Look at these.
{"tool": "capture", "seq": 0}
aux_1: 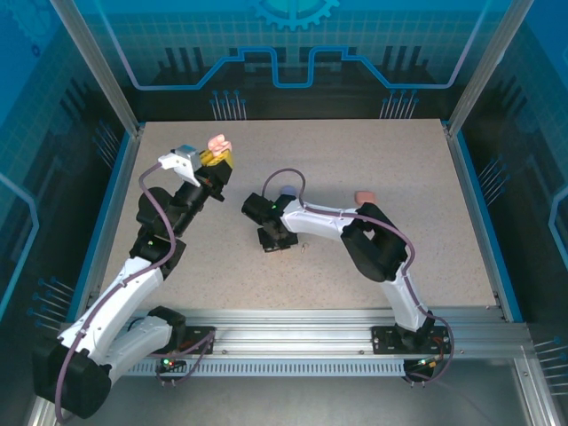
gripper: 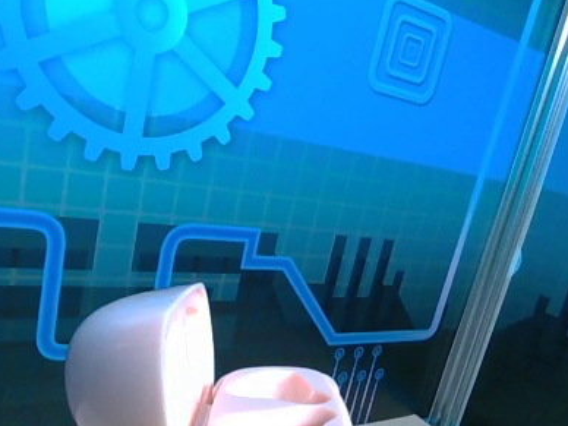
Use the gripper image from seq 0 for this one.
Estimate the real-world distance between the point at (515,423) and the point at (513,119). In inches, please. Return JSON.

{"answer_in": 18.2}

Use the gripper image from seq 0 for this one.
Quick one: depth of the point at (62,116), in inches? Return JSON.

{"answer_in": 20.2}

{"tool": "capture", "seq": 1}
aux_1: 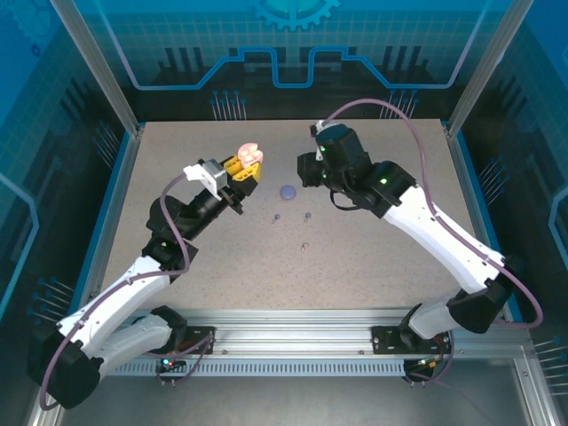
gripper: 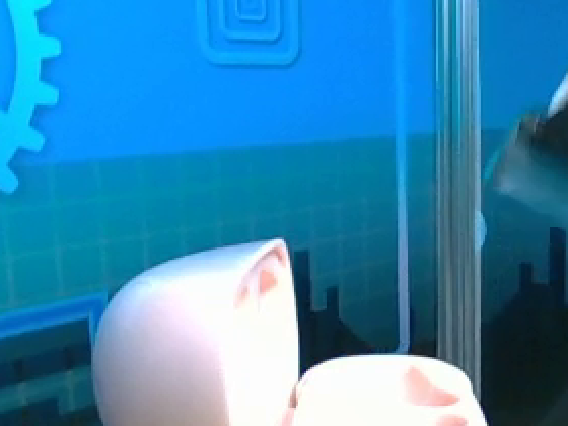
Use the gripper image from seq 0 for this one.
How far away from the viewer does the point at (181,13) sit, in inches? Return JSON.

{"answer_in": 21.7}

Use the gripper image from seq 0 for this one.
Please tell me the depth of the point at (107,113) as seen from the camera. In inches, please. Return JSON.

{"answer_in": 21.1}

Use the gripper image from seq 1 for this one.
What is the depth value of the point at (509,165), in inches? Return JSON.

{"answer_in": 8.0}

